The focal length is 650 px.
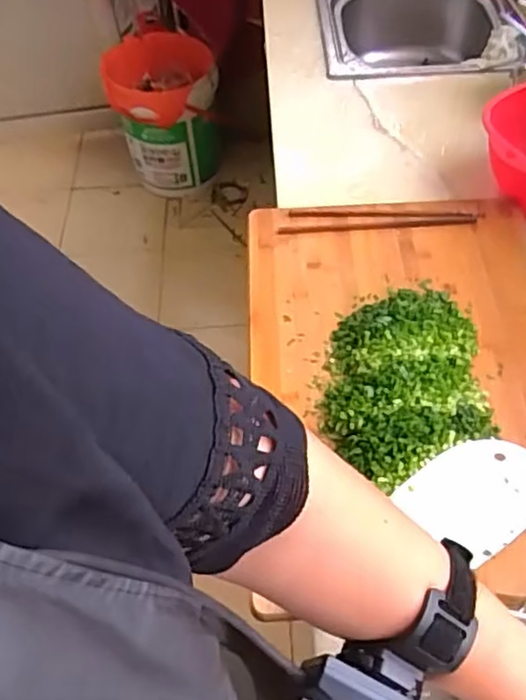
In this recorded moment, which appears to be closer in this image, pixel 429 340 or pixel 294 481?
pixel 294 481

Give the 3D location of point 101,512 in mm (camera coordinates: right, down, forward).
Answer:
(-50, 51, 209)

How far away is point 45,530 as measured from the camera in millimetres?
189

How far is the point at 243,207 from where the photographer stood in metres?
2.039

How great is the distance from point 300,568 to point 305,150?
0.794 metres

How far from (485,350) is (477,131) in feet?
1.325

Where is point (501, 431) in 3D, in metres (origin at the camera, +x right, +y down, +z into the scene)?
(0.231, 0.078, 0.610)

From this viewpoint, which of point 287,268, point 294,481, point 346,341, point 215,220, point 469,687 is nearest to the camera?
point 294,481

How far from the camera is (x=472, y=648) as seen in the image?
328 millimetres

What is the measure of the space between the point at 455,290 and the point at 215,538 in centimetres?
51.4

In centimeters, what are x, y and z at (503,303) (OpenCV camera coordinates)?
(27.0, -5.2, 70.8)

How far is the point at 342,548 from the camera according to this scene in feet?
1.010

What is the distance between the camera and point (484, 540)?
545 mm

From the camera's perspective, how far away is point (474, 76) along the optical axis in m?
1.014

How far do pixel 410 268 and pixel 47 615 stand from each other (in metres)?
0.622

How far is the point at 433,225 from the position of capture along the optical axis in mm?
789

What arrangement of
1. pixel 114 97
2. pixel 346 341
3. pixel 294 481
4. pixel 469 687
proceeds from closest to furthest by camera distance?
pixel 294 481 → pixel 469 687 → pixel 346 341 → pixel 114 97

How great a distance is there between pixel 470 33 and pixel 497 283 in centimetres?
72.3

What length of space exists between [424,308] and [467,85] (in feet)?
1.691

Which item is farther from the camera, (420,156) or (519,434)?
(420,156)

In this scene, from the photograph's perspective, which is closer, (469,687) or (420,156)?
(469,687)

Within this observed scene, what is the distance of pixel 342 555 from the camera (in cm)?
30.8

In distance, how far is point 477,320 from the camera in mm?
700
